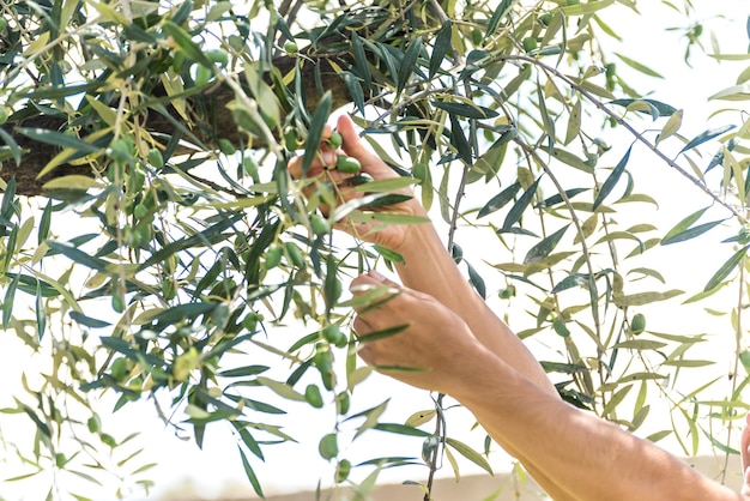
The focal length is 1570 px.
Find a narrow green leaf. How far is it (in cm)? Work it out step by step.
Location: (316, 131)
Edge pixels: (303, 171), (328, 91)
Size in pixels = sqrt((328 - 303)^2 + (171 - 91)^2) = 84 px
Actual size: about 6.8 cm
Distance from the camera = focal length * actual size / size in pixels = 1570 * 6.8 / 84 = 127.1 cm
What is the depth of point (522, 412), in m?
1.694
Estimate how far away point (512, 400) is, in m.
1.695
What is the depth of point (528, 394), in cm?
170.0
